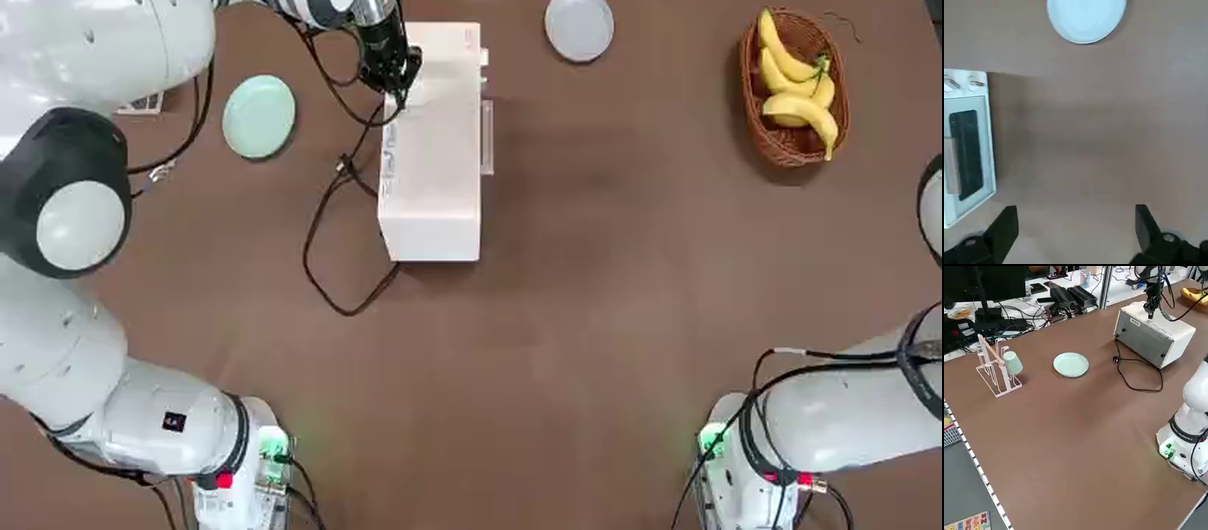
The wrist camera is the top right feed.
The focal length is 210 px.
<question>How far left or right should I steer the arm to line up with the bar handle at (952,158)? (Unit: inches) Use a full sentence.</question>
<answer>For the fingers to line up with the bar handle at (952,158), the hand should shift 11.6 inches to the left.</answer>
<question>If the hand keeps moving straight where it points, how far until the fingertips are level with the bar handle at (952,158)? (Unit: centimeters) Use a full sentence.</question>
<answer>To be level with the bar handle at (952,158), the gripper must still advance 30.3 centimeters.</answer>
